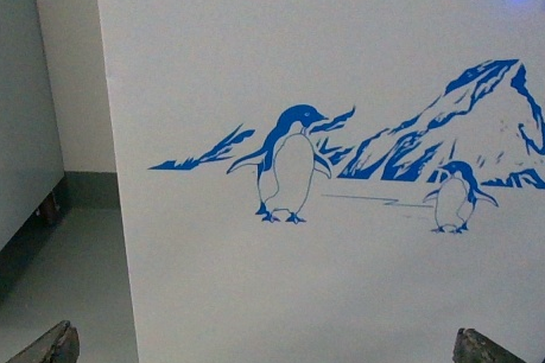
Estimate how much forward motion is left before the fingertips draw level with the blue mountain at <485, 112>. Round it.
13 in
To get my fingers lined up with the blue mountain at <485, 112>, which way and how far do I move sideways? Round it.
right 9 in
